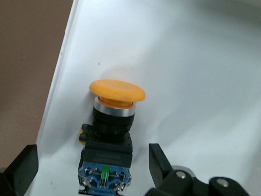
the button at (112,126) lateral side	right
